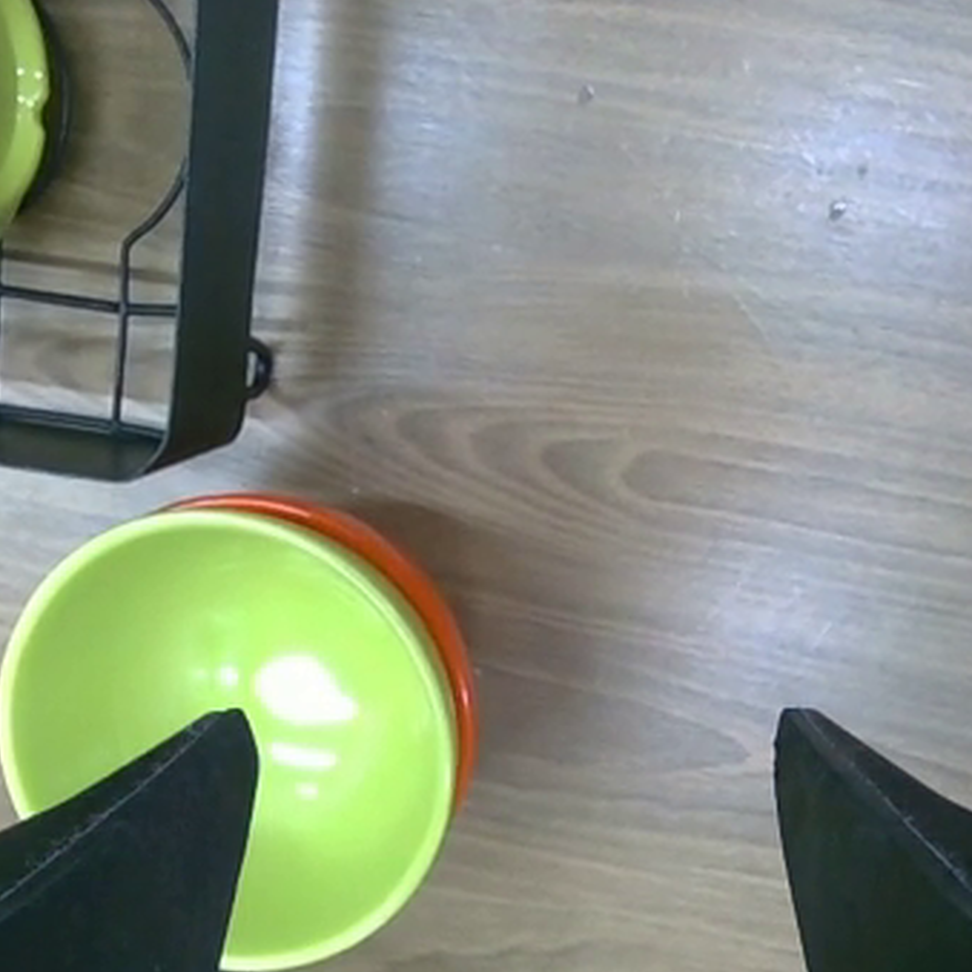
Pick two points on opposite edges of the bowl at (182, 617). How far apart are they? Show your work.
True size ~ 10.9 cm
Edge pixels: (44, 580), (427, 862)
Size in pixels = sqrt((427 - 44)**2 + (862 - 580)**2) = 476 px
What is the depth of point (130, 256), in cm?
31.2
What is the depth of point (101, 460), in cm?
27.7
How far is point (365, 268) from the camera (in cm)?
30.6
